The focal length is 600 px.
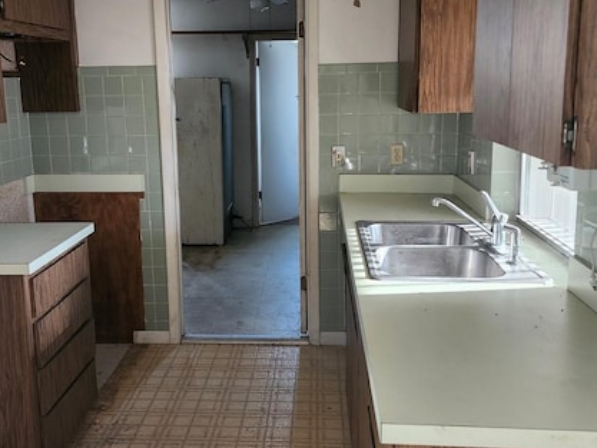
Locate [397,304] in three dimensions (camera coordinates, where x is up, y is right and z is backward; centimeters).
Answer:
(-22, 27, -168)

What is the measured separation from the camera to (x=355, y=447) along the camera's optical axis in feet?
7.25

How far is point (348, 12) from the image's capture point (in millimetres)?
3144

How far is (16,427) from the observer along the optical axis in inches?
85.5

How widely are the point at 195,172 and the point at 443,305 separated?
13.1 ft

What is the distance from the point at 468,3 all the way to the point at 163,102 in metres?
1.67

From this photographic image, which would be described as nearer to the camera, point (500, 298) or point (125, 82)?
point (500, 298)

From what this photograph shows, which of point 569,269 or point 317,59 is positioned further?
point 317,59

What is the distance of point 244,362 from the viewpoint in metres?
3.35

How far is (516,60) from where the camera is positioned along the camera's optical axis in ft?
4.07

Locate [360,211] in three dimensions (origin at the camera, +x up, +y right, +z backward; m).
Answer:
(0.06, 0.29, -2.85)

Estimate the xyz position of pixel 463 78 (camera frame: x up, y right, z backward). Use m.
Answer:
(0.61, 0.68, -2.51)

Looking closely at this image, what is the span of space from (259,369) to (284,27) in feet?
11.8

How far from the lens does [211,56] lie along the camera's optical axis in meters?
5.75

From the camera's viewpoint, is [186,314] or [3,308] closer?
[3,308]

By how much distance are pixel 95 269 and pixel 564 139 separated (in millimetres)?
2945

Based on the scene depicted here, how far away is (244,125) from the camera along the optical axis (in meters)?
5.93

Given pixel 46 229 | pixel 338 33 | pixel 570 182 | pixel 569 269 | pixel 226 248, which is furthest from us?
pixel 226 248

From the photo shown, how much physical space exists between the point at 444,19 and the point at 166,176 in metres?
1.70

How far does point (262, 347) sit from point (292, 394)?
56 centimetres

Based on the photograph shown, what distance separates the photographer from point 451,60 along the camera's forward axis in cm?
251

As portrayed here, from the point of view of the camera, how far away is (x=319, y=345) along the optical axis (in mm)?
3559

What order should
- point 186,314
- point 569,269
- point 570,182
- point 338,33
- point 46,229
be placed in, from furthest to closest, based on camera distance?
point 186,314 > point 338,33 > point 46,229 > point 569,269 > point 570,182
